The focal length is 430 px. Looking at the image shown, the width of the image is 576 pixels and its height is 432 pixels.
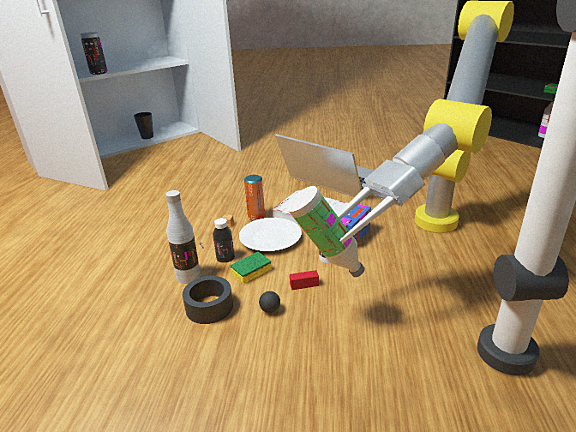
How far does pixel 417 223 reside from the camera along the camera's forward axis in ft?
4.008

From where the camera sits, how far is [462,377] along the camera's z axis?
2.547 ft

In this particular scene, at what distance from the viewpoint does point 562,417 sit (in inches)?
27.58

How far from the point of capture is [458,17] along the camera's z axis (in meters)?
1.774

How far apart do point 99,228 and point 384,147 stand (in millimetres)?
1121

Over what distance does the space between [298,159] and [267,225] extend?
0.304 metres

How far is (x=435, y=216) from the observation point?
119.4 cm

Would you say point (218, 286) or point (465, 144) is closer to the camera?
point (465, 144)

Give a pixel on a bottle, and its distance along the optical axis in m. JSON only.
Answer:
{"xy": [223, 242], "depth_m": 1.080}

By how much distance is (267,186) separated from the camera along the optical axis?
1.493 meters

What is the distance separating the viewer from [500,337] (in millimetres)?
778

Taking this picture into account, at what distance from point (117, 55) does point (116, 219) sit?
894 millimetres

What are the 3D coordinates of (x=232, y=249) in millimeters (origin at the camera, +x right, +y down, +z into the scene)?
(-143, 85, 1110)

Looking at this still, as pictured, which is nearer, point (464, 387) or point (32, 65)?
point (464, 387)

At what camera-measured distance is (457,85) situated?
2.898ft

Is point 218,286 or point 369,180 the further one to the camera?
point 218,286

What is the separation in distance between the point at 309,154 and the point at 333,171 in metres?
0.093

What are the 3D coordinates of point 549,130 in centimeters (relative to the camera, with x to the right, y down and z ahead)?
(36.9, -12.0, 60.1)

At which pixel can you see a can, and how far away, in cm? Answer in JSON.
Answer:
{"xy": [255, 197], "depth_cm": 124.3}

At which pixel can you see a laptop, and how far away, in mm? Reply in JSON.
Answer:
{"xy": [322, 165], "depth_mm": 1377}

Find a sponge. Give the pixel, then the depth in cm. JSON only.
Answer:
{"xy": [250, 267], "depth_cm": 104.2}
